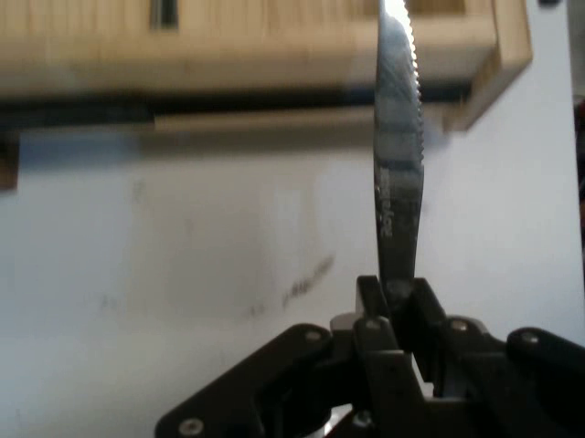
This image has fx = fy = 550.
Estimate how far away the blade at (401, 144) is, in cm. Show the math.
Actual span ≈ 1.4 cm
Opposite edges: (373, 144), (422, 144)
Span in the image = 422 − 373 = 49 px
Distance = focal length × actual span / span in the image = 550 × 1.4 / 49 = 15.7 cm
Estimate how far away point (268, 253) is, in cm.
35.8
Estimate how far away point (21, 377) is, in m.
0.340
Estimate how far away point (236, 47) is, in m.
0.271
